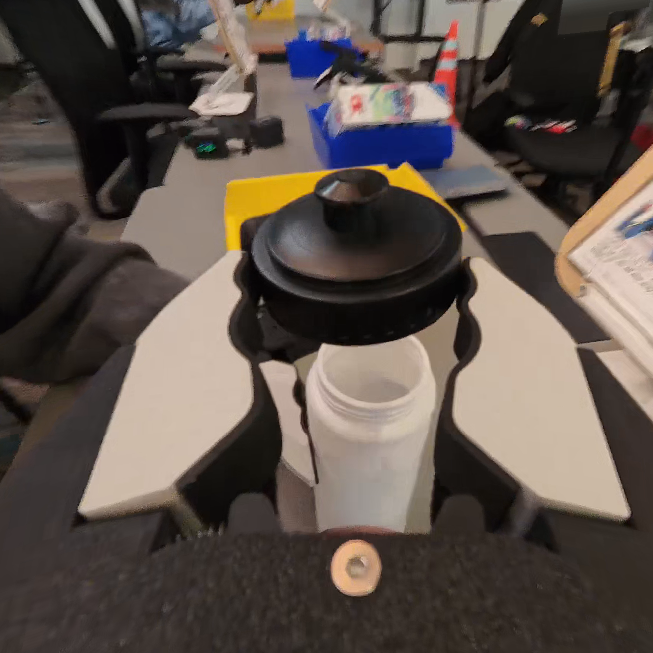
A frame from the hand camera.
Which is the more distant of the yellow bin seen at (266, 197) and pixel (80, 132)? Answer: Pixel (80, 132).
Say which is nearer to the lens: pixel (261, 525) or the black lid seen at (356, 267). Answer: Pixel (261, 525).
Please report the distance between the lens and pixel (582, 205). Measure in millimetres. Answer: Approximately 1816 mm.
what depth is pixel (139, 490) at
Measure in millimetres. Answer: Approximately 66 mm.
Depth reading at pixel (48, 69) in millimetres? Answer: Approximately 1026 mm.
